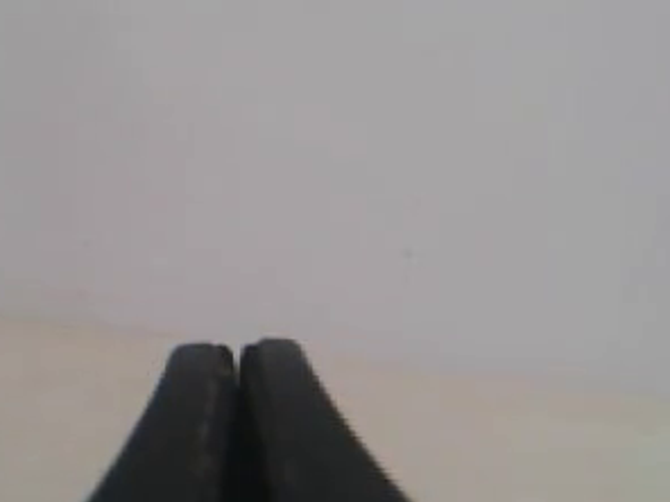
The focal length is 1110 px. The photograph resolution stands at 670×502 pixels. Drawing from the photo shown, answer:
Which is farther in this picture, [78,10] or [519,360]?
[519,360]

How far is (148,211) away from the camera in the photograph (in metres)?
0.71

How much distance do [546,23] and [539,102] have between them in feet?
0.16

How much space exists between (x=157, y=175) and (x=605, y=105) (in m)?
0.28

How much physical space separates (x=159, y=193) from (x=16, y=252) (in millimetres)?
104

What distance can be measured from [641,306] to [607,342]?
0.03 metres

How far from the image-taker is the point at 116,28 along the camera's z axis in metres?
0.67

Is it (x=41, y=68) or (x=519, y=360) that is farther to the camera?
(x=519, y=360)

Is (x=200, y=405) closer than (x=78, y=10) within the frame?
Yes

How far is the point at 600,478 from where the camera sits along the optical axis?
655mm

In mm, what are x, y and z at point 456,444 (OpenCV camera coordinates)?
(67, 108, 666)

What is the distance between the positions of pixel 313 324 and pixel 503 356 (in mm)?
124

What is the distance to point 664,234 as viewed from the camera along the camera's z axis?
724 millimetres

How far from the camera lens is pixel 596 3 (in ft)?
2.19

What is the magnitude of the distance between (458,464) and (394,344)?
4.82 inches

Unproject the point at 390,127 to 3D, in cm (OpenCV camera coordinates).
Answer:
(3.5, -7.6, 69.3)

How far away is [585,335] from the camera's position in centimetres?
74.9

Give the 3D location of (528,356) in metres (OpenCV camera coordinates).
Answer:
(0.123, 0.066, 0.754)

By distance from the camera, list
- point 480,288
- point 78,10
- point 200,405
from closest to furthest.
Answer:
1. point 200,405
2. point 78,10
3. point 480,288

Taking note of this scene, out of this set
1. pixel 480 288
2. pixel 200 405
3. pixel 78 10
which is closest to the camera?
pixel 200 405

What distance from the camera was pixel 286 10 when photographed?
2.179 feet

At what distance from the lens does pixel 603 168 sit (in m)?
0.71

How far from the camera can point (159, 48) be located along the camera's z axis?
67.1 centimetres
